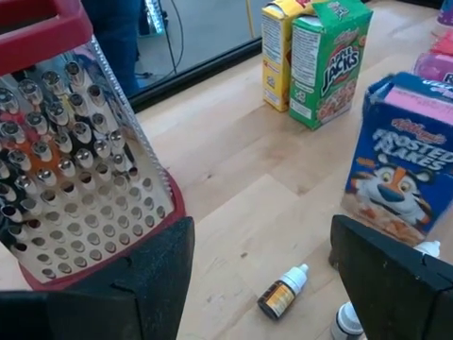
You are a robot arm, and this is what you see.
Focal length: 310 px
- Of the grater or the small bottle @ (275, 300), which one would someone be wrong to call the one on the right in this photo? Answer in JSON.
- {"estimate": "the grater"}
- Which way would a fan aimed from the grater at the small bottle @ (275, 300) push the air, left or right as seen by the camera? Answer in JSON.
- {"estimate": "right"}
